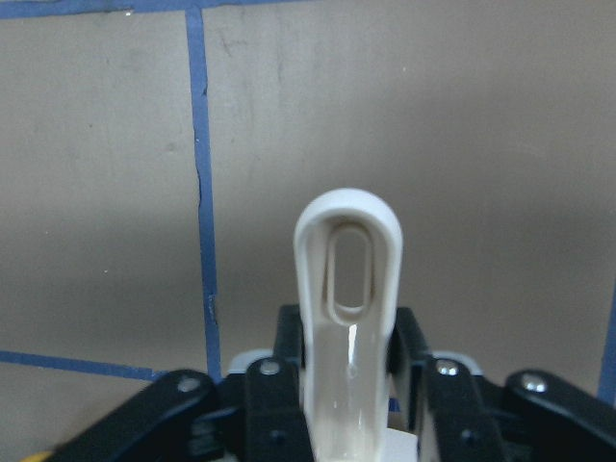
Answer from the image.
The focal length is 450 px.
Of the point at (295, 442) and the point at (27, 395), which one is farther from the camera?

The point at (27, 395).

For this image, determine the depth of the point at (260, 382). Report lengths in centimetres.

Approximately 10.0 cm.

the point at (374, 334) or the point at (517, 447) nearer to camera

The point at (517, 447).

